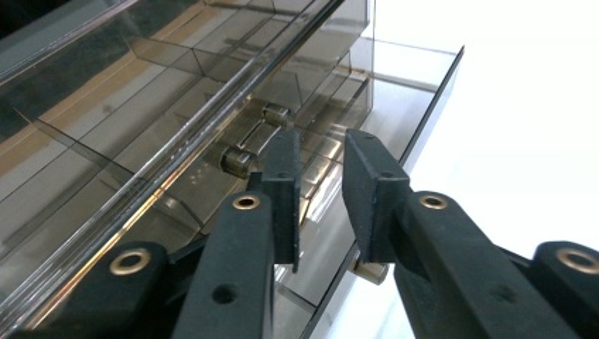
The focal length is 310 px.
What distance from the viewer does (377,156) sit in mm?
89

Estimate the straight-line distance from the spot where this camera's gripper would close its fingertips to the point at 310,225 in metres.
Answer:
0.08

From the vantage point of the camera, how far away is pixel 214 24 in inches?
8.06

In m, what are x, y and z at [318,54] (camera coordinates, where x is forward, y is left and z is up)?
(0.142, -0.009, 0.054)

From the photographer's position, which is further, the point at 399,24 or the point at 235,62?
the point at 399,24

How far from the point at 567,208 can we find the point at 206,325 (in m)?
0.20

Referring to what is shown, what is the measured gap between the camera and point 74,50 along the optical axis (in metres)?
0.18

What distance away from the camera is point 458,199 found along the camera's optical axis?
18.1 centimetres

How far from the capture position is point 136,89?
174 millimetres

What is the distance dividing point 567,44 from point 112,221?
0.33m

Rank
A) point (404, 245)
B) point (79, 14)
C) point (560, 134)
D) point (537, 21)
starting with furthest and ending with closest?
point (79, 14), point (537, 21), point (560, 134), point (404, 245)

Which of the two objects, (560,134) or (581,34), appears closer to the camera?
(560,134)

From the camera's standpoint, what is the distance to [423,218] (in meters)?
0.07

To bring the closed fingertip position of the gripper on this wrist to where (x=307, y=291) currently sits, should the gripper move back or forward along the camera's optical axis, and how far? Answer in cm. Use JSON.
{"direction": "forward", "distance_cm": 5.2}

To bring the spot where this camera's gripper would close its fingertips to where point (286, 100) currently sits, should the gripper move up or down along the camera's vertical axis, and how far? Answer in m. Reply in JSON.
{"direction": "up", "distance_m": 0.032}

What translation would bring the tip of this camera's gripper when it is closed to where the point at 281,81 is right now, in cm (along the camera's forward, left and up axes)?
(1.3, 1.7, 3.8)

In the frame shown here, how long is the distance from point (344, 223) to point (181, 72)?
0.13 meters

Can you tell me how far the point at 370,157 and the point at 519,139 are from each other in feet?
0.55

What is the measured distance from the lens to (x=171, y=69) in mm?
179

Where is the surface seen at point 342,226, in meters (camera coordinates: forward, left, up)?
(0.183, -0.026, -0.034)

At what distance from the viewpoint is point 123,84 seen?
7.11 inches

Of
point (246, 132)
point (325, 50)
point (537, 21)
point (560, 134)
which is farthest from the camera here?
point (537, 21)

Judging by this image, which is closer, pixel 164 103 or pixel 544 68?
pixel 164 103

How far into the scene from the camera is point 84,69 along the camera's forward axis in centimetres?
18.0

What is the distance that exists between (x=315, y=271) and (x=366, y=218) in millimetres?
95

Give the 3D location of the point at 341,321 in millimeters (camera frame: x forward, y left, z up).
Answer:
(152, -21, -75)

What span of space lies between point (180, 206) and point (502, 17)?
1.082 feet
